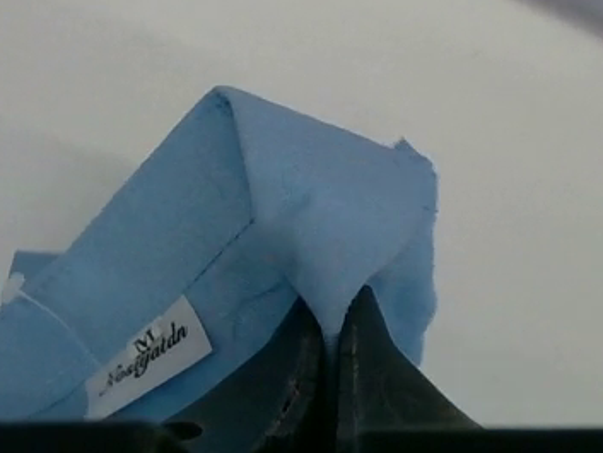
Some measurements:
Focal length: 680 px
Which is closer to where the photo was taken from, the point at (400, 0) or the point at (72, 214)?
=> The point at (72, 214).
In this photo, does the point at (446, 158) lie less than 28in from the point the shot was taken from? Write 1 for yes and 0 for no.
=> 1
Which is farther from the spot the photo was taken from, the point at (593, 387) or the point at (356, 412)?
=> The point at (593, 387).
